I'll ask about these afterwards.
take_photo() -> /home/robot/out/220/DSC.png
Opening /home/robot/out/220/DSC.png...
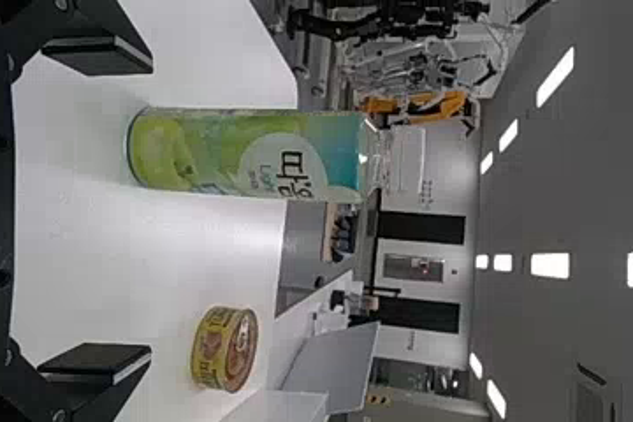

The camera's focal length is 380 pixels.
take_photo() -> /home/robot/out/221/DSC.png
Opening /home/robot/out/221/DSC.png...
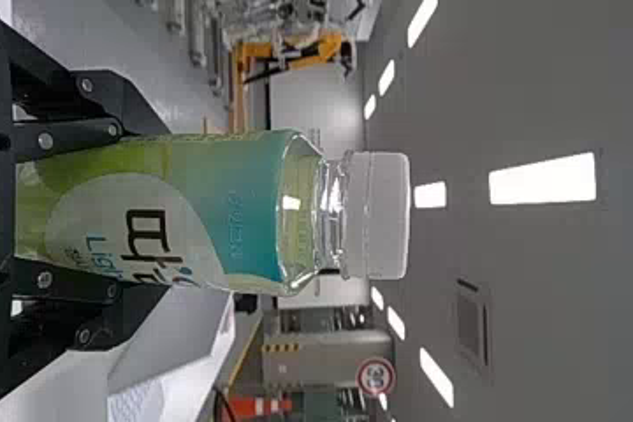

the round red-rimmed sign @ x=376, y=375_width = 17 in
